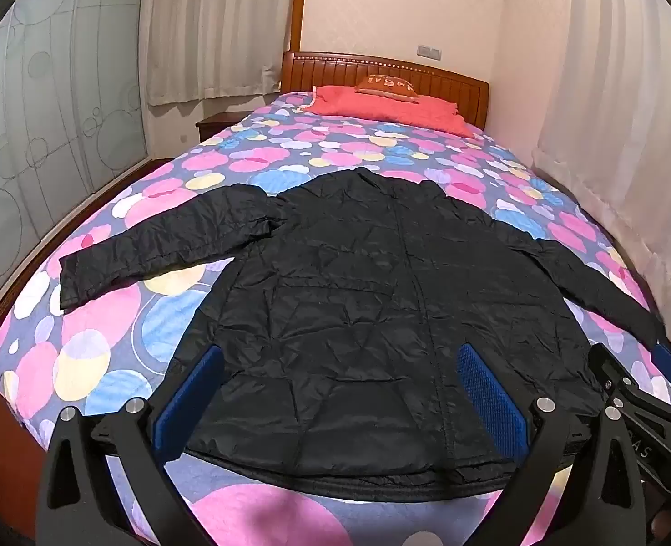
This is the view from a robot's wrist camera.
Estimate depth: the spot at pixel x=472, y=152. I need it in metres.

Maybe 1.04 metres.

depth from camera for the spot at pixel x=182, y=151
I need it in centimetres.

205 centimetres, roughly.

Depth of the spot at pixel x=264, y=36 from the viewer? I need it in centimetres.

About 136 centimetres from the camera.

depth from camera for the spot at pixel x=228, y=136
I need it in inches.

The camera is 36 inches from the spot at pixel x=228, y=136.

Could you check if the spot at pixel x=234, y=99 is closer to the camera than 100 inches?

yes

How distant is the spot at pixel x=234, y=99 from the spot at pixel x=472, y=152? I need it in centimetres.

My estimate is 175 centimetres.

